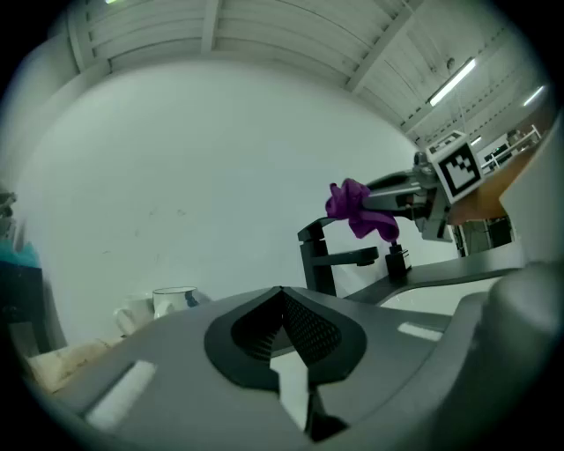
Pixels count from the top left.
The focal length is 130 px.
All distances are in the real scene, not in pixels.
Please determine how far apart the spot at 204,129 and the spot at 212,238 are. about 34.9 cm
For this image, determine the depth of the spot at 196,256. about 23.6 cm
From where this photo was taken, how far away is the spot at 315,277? about 22.9 cm
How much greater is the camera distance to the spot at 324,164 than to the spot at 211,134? about 9.1 cm
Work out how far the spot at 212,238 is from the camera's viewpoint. about 25.7 cm
